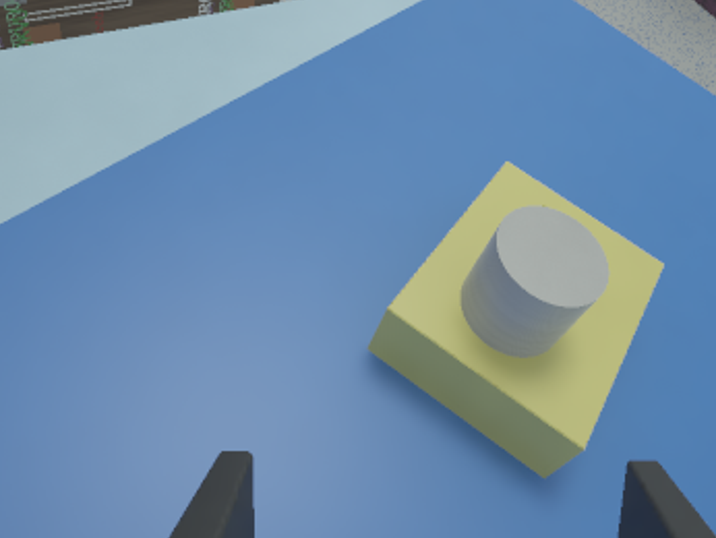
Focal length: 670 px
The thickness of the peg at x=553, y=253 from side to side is 39 millimetres.
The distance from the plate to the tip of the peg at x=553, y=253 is 34 millimetres.
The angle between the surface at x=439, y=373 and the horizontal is 90 degrees.
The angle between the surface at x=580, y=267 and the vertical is 90 degrees.
